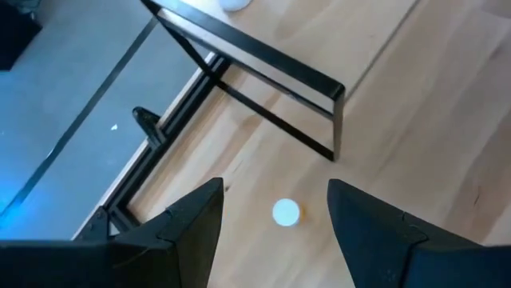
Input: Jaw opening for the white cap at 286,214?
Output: 2.9cm
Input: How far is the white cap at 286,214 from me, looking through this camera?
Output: 25.0cm
